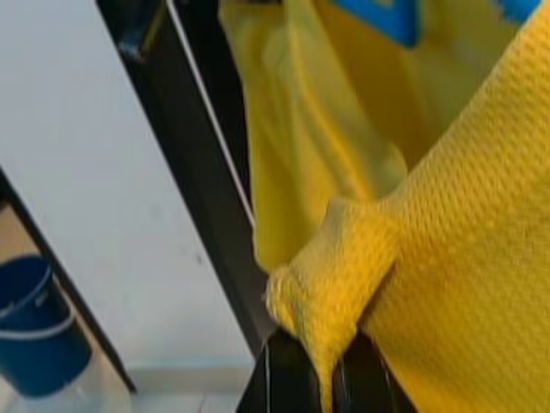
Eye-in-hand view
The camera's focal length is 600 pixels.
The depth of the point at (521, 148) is 3.1 inches.
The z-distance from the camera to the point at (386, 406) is 2.9 inches.
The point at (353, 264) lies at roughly 3.2 inches from the camera.
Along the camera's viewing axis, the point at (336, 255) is 3.3 inches out.
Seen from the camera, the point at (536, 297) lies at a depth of 3.3 inches.
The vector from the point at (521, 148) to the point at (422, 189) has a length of 0.5 inches.
